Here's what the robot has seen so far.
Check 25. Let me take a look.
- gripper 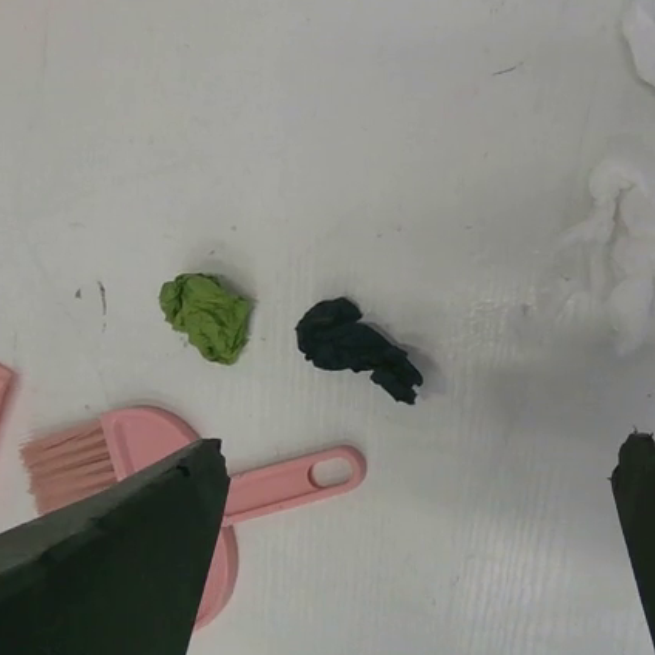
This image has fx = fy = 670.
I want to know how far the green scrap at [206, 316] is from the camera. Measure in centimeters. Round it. 31
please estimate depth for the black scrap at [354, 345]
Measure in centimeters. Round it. 29
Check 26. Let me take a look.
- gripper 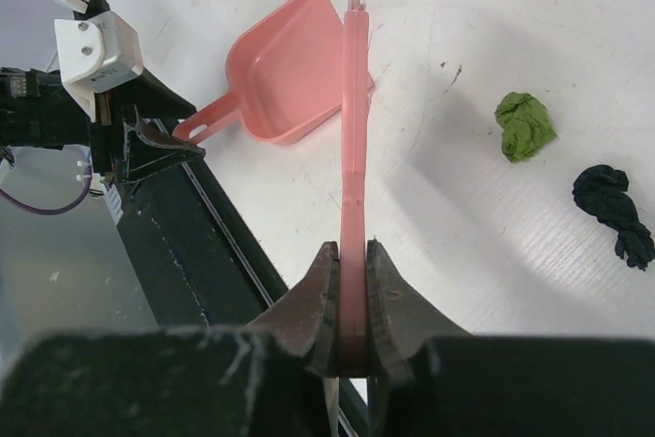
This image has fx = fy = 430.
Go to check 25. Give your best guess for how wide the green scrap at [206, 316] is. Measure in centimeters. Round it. 5
